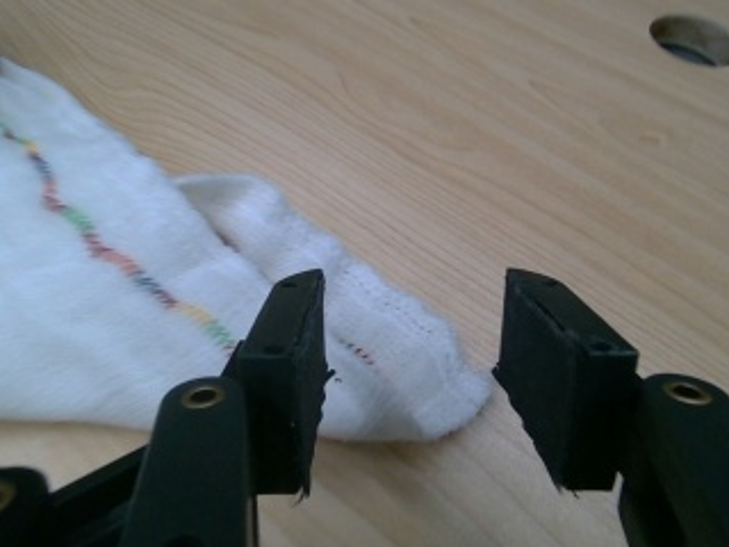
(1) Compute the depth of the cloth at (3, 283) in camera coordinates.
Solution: The distance between the lens and the cloth at (3, 283) is 0.146 m.
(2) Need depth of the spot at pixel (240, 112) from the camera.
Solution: In this image, the depth of the spot at pixel (240, 112) is roughly 0.220 m.
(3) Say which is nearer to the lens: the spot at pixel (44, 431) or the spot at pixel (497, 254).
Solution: For the spot at pixel (44, 431) versus the spot at pixel (497, 254), closer to the camera is the spot at pixel (44, 431).
